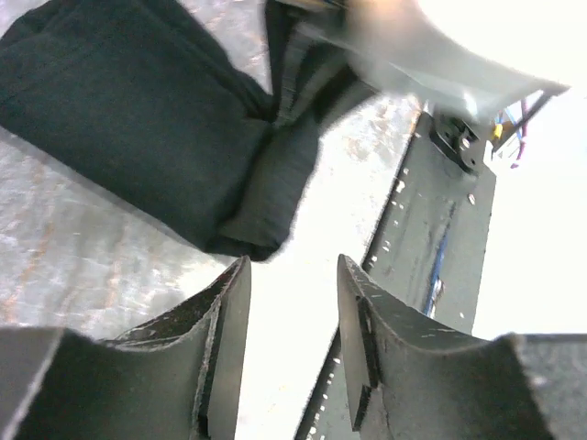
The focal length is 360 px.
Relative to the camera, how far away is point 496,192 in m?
0.37

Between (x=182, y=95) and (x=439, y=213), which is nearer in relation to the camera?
(x=182, y=95)

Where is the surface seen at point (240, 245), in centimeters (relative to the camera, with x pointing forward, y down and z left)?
(19.5, 1.3, 3.1)

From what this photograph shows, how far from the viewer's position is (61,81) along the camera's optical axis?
0.17 m

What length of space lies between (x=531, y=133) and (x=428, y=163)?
0.760 feet

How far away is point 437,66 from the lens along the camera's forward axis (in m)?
0.08

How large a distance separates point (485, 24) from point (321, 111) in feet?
0.44

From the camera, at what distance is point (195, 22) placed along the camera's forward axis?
21.0 centimetres

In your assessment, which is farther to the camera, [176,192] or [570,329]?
[570,329]

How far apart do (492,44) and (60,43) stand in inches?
7.48

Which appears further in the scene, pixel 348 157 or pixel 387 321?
pixel 348 157

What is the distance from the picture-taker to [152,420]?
0.05 m

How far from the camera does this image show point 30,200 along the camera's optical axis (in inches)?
6.28

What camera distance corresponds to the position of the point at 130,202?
0.586 feet

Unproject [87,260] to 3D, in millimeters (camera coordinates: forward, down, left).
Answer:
(165, 18, 98)

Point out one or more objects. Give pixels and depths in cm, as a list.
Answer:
- underwear (138,120): 18.0 cm

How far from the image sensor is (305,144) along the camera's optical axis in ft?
0.66

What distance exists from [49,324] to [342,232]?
0.17m
